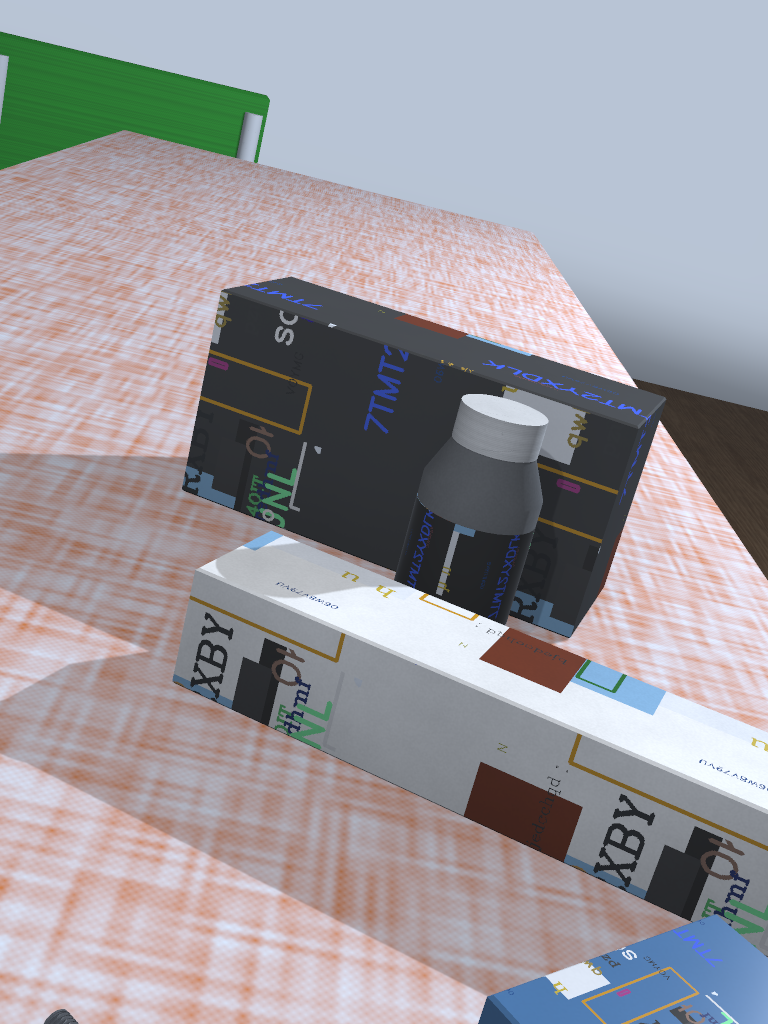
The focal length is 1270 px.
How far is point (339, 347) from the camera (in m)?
0.490
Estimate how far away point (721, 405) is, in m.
4.817
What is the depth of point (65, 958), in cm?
26.9
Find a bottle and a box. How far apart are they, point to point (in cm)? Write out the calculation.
Bottle: at (477, 508), depth ~ 41.4 cm
Box: at (378, 406), depth ~ 49.0 cm
Difference across the image ~ 5.1 cm
Depth difference = 49.0 - 41.4 = 7.6 cm
Distance = sqrt(difference across the image**2 + depth difference**2) = sqrt(5.1**2 + 7.6**2) = 9.2 cm
